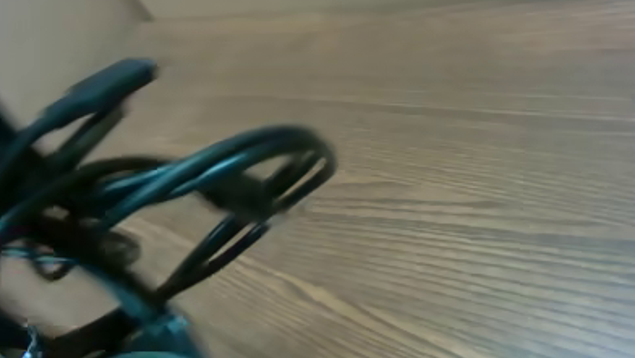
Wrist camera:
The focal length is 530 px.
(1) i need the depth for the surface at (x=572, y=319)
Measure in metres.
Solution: 0.350 m.
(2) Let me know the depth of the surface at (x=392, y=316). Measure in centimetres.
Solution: 41.2 cm.
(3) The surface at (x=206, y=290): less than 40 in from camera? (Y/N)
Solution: Y.
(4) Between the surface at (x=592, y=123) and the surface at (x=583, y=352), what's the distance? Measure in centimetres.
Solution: 19.5 cm.
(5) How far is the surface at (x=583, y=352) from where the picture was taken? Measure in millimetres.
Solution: 336 mm.
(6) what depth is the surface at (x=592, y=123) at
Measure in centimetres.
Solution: 43.8 cm.
